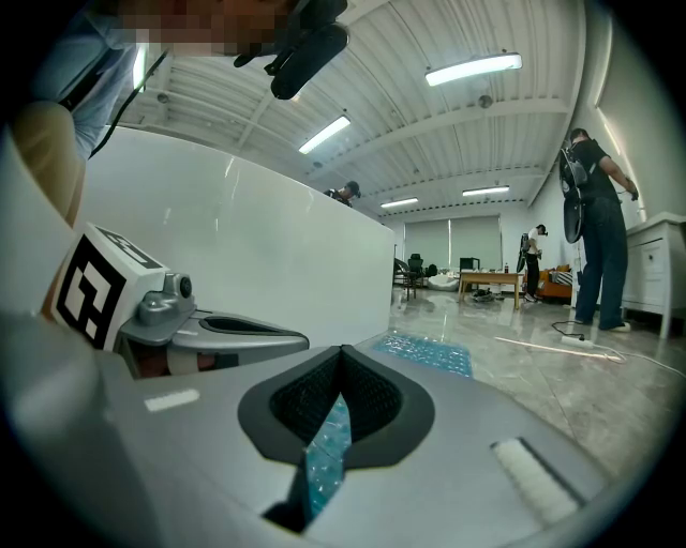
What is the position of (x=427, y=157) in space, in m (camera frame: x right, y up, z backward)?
(1.829, 2.458, -2.899)

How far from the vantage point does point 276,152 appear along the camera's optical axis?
126.51 inches

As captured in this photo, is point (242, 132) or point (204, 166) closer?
point (204, 166)

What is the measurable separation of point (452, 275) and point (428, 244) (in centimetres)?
129.9

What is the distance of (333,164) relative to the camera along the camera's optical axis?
131.70 inches

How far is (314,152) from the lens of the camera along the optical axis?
3.120 meters

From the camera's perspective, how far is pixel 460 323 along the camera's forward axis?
3.345ft

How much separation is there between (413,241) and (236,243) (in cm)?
576.9

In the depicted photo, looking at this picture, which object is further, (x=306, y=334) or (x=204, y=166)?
(x=306, y=334)

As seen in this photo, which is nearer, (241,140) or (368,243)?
(368,243)

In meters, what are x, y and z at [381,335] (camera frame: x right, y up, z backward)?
(0.202, -0.337, -0.816)

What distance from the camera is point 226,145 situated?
2.732m

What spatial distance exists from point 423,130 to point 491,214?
372.3 centimetres

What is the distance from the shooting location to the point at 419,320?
112.7 cm

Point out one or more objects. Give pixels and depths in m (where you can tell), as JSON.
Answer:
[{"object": "tub wall", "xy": [248, 258], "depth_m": 0.351}, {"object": "mat", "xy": [429, 352], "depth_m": 0.597}, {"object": "cable", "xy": [597, 346]}, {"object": "wooden table", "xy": [503, 282]}]

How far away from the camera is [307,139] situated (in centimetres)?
287.6

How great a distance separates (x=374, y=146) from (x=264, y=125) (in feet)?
7.264

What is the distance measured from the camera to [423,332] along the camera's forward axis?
0.866 meters
